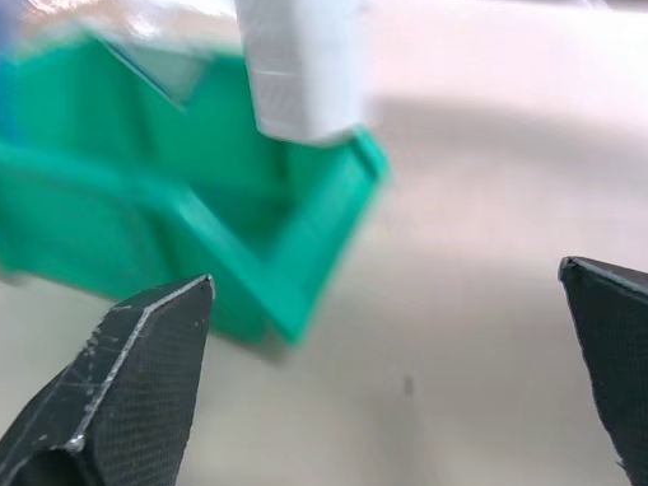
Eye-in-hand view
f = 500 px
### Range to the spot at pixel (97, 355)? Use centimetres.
The depth is 6.7 cm.

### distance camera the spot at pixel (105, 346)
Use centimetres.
The depth is 6.8 cm.

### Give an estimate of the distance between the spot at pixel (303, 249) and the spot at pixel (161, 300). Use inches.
About 5.4 in.

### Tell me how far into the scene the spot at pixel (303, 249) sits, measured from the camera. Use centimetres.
Roughly 21.6 cm.

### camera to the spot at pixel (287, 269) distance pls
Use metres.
0.203 m.

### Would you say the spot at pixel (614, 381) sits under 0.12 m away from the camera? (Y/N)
Y

